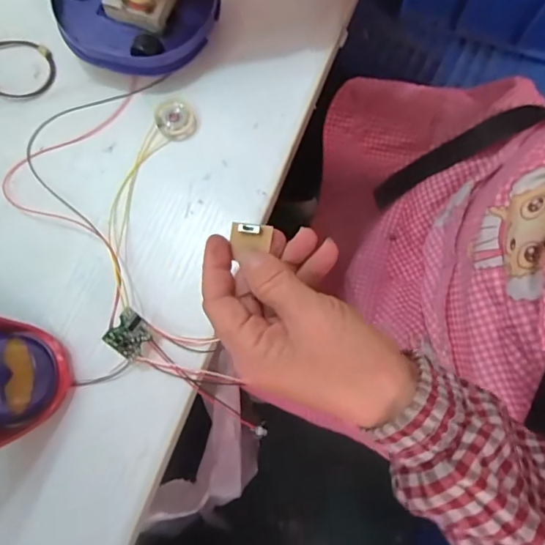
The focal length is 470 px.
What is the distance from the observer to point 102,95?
0.340 m

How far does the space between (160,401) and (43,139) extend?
201 millimetres

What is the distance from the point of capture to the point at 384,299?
1.671 feet

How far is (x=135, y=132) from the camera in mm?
331

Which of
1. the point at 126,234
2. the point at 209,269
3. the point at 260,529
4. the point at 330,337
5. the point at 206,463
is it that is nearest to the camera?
the point at 330,337

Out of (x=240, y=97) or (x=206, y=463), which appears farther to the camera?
(x=206, y=463)

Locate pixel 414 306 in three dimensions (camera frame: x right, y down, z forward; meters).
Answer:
(0.148, 0.035, 0.490)

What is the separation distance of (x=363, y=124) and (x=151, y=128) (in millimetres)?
313

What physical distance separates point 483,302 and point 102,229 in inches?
11.30

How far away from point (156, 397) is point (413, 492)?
6.24 inches

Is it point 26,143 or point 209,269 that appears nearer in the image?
point 209,269

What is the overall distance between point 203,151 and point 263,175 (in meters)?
0.046

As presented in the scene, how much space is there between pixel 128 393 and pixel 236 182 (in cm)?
15.5

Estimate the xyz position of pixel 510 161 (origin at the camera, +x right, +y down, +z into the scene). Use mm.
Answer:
(215, -101, 428)

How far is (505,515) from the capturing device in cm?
21.4

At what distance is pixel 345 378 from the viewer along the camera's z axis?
0.739 ft

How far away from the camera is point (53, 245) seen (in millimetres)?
322

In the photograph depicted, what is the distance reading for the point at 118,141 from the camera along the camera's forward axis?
33.1 cm

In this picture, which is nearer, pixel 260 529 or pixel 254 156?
pixel 254 156

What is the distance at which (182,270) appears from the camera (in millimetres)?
314

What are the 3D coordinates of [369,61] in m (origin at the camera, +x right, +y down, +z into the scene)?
(0.159, -0.346, 0.774)

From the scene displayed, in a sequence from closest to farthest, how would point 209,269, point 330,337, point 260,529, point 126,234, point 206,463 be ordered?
point 330,337, point 209,269, point 126,234, point 206,463, point 260,529

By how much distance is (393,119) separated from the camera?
0.543m
